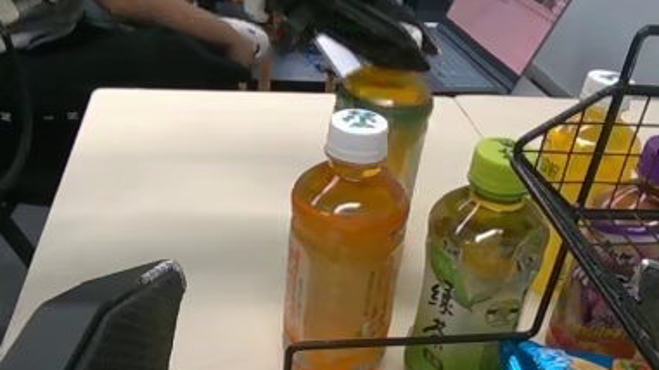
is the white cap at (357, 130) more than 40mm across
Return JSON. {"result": false}
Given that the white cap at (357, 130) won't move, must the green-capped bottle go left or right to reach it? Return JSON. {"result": "left"}
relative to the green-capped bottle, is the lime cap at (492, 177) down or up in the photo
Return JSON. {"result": "up"}
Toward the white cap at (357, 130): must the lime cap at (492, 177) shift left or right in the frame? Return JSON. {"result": "left"}
